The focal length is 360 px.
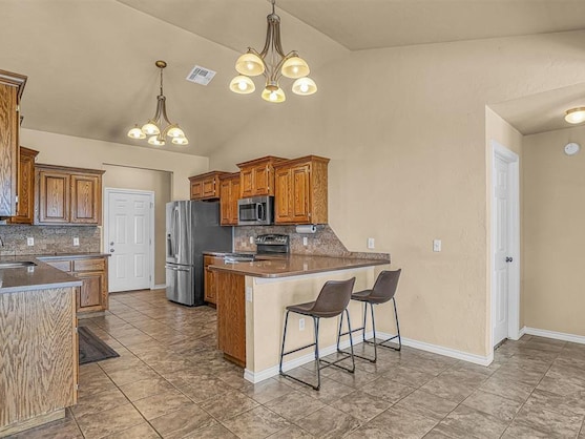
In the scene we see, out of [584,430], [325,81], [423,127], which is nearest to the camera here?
[584,430]

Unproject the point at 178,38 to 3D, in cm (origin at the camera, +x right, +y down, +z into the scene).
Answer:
(-136, -215, 429)

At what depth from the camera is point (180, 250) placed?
612 cm

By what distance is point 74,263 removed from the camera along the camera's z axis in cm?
520

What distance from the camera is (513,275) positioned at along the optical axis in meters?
4.25

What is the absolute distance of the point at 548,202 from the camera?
423 centimetres

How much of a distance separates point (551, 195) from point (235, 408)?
164 inches

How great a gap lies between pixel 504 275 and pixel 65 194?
6.14 metres

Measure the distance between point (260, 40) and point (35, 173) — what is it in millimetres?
3725

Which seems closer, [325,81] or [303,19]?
[303,19]

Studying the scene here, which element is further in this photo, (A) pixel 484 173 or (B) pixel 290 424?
(A) pixel 484 173

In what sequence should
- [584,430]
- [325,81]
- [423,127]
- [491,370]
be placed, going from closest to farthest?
[584,430]
[491,370]
[423,127]
[325,81]

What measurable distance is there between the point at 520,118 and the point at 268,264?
3098mm

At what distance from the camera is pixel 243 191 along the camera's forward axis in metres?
5.72

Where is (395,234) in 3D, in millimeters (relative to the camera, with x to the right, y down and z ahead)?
(1175, 173, 4060)

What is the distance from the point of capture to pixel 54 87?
470 cm

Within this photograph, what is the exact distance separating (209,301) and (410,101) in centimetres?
429

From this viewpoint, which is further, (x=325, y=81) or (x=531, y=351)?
(x=325, y=81)

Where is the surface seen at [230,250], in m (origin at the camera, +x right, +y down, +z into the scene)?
(-1.14, 0.57, 6.65)

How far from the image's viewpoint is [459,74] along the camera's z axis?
359cm

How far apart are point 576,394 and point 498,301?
127 centimetres

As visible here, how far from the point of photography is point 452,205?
364 centimetres

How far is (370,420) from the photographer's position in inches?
95.2
